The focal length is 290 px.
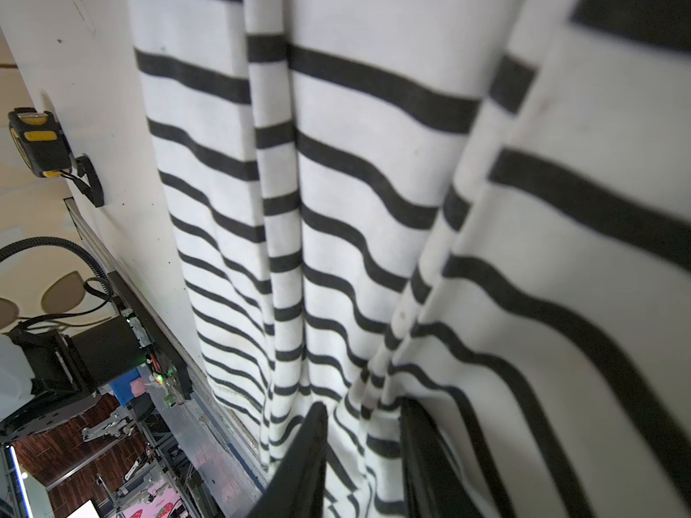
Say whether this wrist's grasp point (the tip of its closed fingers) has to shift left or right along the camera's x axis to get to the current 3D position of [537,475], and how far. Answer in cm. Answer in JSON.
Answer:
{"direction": "right", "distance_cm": 3.8}

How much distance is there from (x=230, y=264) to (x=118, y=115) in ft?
0.490

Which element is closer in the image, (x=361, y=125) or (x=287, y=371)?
(x=361, y=125)

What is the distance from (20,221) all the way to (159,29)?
638 millimetres

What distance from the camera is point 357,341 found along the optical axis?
9.0cm

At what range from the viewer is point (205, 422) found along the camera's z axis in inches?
13.96

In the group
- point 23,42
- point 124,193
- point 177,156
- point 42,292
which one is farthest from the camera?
point 42,292

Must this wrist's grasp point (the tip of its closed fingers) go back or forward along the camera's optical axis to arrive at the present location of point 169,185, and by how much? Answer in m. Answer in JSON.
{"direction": "forward", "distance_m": 0.021}

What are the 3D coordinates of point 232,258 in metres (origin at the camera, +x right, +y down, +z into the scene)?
(-0.041, 0.000, 0.108)

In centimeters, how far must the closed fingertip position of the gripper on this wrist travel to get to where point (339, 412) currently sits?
2.4

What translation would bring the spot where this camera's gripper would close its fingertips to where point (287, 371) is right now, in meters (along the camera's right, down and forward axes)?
(-0.028, -0.007, 0.022)

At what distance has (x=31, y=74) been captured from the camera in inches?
13.12

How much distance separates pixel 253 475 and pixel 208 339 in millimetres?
201

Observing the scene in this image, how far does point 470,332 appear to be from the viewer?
0.203 ft

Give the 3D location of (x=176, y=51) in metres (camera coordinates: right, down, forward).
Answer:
(-0.043, -0.050, 0.076)

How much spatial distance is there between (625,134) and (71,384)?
1.481 ft

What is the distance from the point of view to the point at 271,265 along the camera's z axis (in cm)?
9.5

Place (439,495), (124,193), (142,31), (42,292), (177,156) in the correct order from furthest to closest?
(42,292) > (124,193) > (177,156) > (142,31) > (439,495)

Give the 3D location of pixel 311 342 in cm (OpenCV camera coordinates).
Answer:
(-1.3, 3.0, 11.2)

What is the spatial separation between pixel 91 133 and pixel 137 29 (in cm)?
22.8

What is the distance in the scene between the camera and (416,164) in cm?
5.5

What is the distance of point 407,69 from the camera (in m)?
0.050

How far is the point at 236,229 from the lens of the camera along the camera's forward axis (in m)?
0.098

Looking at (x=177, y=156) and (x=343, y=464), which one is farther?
(x=343, y=464)

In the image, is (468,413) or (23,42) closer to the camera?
(468,413)

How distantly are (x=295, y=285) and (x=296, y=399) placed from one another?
0.209ft

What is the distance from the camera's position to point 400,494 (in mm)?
96
